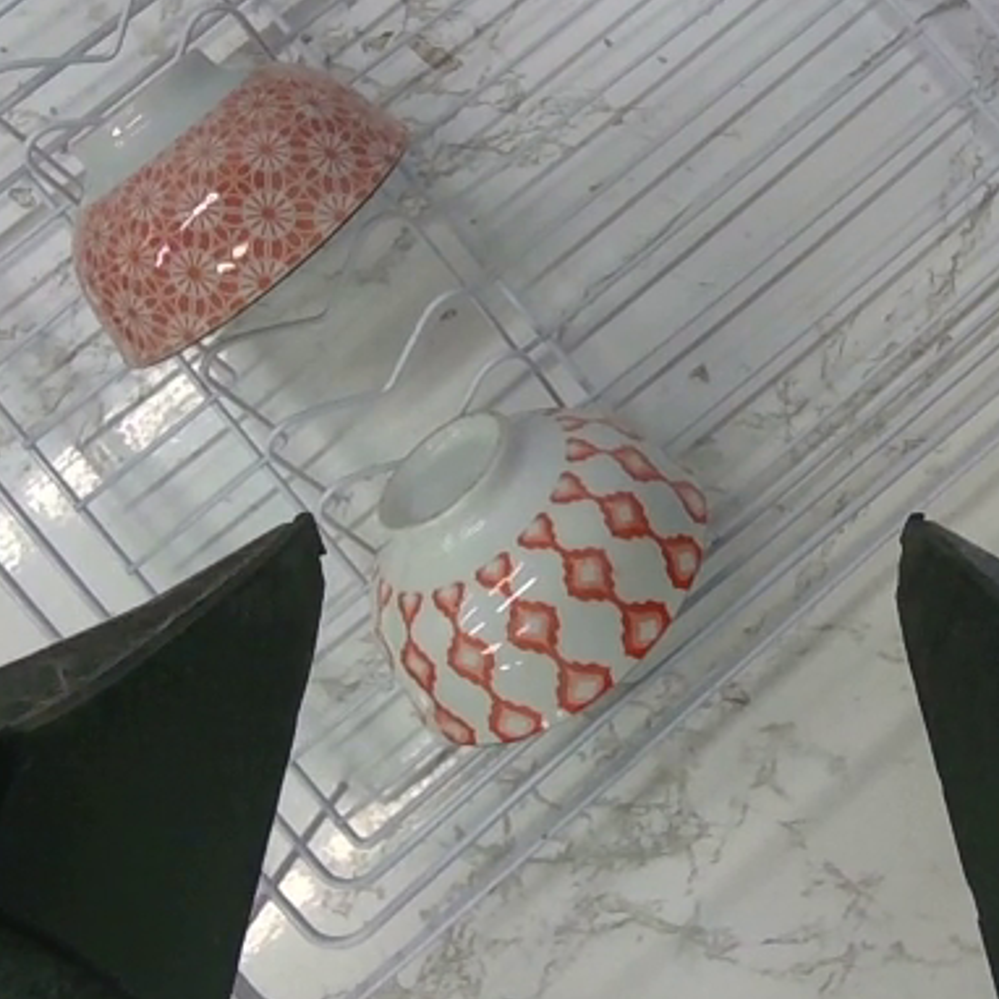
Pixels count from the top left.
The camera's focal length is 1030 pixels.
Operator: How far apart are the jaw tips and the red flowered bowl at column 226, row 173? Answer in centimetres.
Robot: 18.6
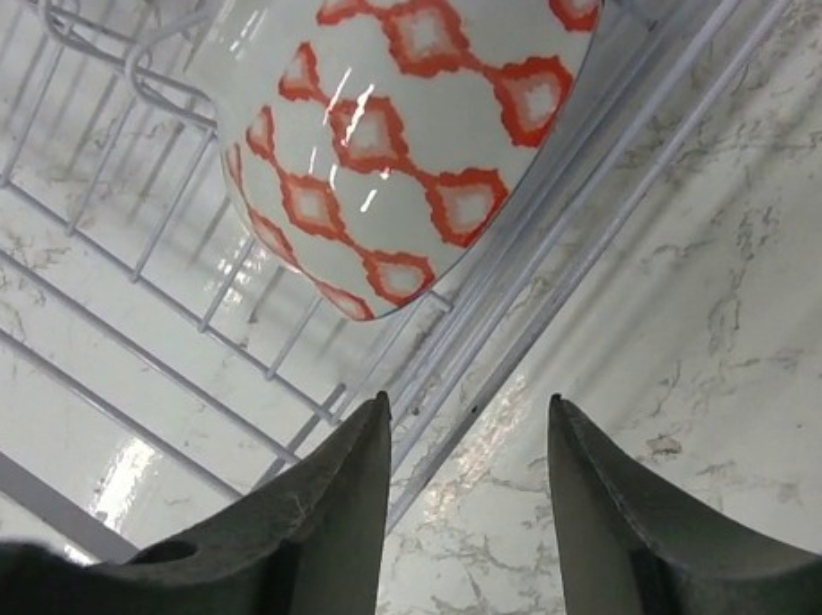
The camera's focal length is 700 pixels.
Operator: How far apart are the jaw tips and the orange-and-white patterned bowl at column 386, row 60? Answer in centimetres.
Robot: 7.3
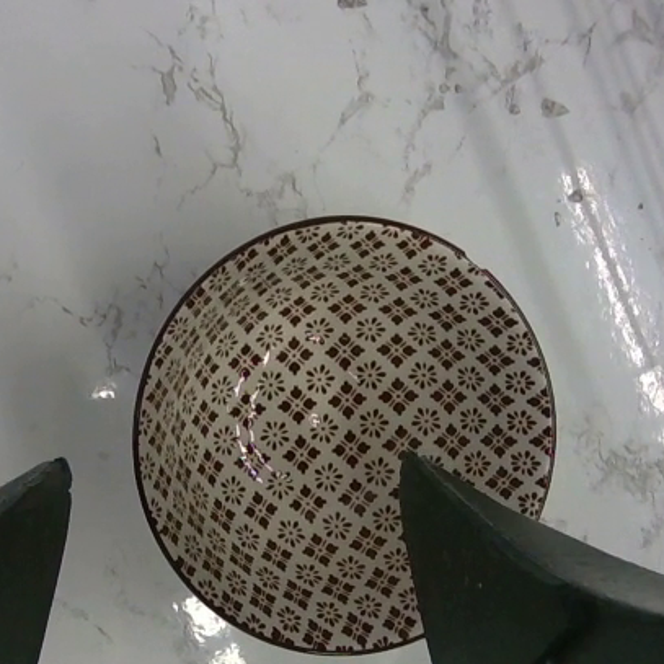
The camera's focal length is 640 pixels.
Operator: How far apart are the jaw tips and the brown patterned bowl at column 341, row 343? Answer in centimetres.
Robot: 8.3
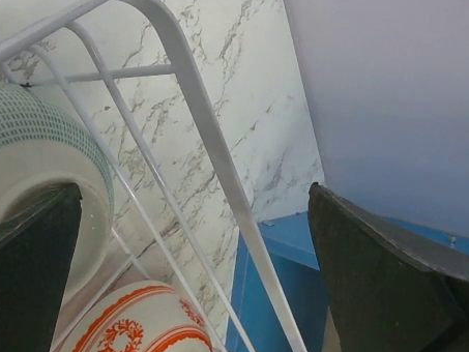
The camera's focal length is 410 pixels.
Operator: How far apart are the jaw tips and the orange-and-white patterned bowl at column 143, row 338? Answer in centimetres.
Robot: 11.3
